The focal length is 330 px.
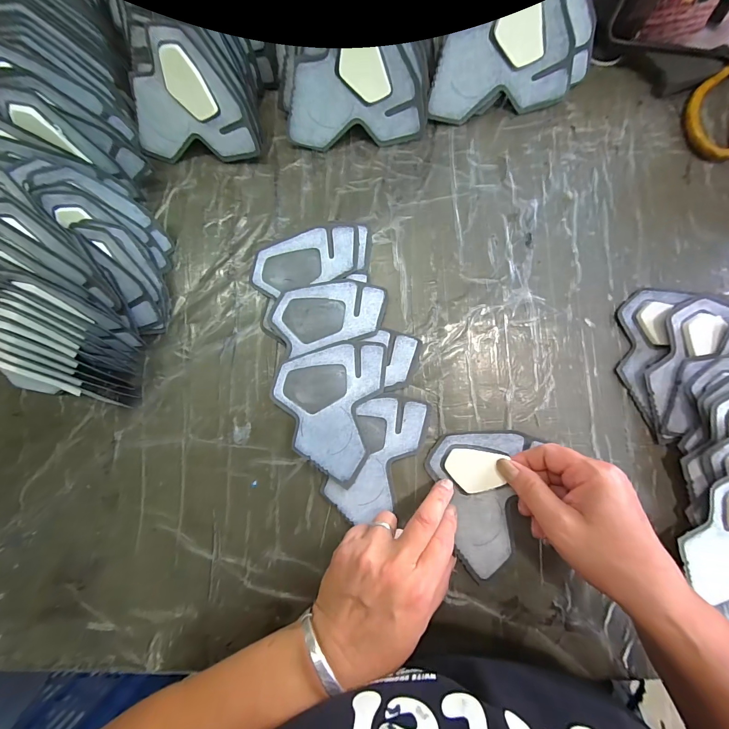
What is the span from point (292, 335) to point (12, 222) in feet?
0.75

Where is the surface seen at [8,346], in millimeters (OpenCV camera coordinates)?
(-272, -14, 254)

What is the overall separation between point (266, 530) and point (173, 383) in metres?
0.17

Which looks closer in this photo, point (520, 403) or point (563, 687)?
point (563, 687)

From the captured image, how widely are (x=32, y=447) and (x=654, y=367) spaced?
58.2 centimetres

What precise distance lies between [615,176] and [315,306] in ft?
1.00

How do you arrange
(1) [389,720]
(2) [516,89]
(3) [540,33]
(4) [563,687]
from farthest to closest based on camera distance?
(2) [516,89]
(3) [540,33]
(4) [563,687]
(1) [389,720]

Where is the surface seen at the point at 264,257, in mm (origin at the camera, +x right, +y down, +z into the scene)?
(-98, -105, 325)

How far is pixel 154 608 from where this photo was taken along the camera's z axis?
29.6 centimetres

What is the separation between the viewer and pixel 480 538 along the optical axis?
0.940ft

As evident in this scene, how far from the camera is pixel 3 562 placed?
12.24 inches

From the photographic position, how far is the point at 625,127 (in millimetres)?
307

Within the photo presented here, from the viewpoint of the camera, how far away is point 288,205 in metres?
0.33

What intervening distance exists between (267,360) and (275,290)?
0.07 metres

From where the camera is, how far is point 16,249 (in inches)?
10.33

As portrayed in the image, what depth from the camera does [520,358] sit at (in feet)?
1.00

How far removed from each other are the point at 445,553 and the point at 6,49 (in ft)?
1.71

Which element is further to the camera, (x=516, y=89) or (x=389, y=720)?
(x=516, y=89)

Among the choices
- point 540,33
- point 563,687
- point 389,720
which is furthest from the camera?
point 540,33

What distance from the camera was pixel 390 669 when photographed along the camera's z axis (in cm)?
21.2

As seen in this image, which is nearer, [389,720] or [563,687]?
[389,720]

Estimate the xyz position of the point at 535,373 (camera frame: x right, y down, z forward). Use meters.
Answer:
(0.157, 0.009, 0.304)

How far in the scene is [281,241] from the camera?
327mm
